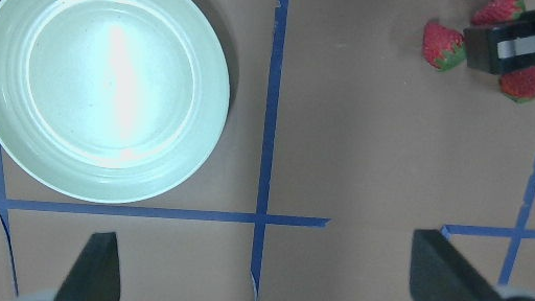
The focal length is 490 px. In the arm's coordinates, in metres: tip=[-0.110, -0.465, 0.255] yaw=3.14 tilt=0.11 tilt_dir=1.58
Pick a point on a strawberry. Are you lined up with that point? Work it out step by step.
Strawberry: pixel (444, 52)
Spot straight below the gripper: (248, 73)
Gap right in the image ≈ 0.147 m
Gap up in the image ≈ 0.019 m
Image right, in the arm's axes = (cos(yaw), sin(yaw)) = (cos(3.14), sin(3.14)) = (-1.000, 0.002)
Image up, in the arm's axes = (-sin(yaw), cos(yaw)) = (-0.002, -1.000)
Move = gap right · image right + gap up · image up = 0.147 · (-1.000, 0.002) + 0.019 · (-0.002, -1.000) = (-0.147, -0.019) m
New position = tip + move = (-0.110, -0.465) + (-0.147, -0.019) = (-0.257, -0.484) m
Length of the move = √((-0.147)² + (-0.019)²) = 0.148 m
Lined up (within 0.02 m)? 0.148 ≥ 0.02, so no
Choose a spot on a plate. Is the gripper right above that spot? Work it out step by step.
Plate: pixel (102, 78)
Spot straight below the gripper: (248, 73)
Gap right in the image ≈ -0.119 m
Gap up in the image ≈ -0.001 m
Image right, in the arm's axes = (cos(yaw), sin(yaw)) = (cos(3.14), sin(3.14)) = (-1.000, 0.002)
Image up, in the arm's axes = (-sin(yaw), cos(yaw)) = (-0.002, -1.000)
Move = gap right · image right + gap up · image up = -0.119 · (-1.000, 0.002) + (-0.001) · (-0.002, -1.000) = (0.119, 0.001) m
New position = tip + move = (-0.110, -0.465) + (0.119, 0.001) = (0.009, -0.464) m
Length of the move = √(0.119² + 0.001²) = 0.119 m
Lined up (within 0.02 m)? 0.119 ≥ 0.02, so no
